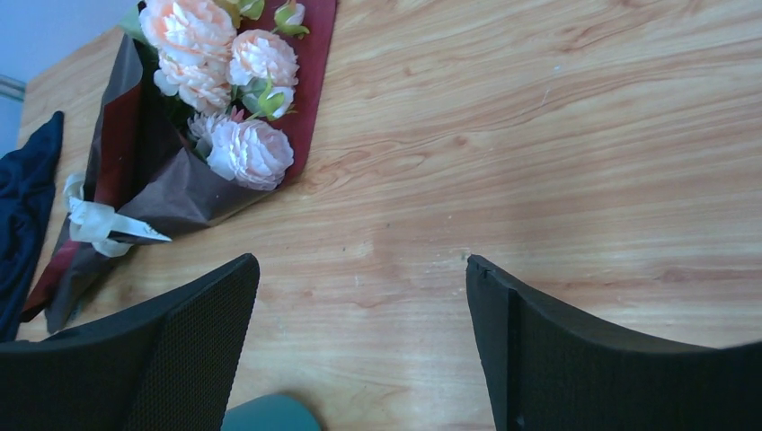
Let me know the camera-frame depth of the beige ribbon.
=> Approx. 37.3cm.
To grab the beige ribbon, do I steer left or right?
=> Left.
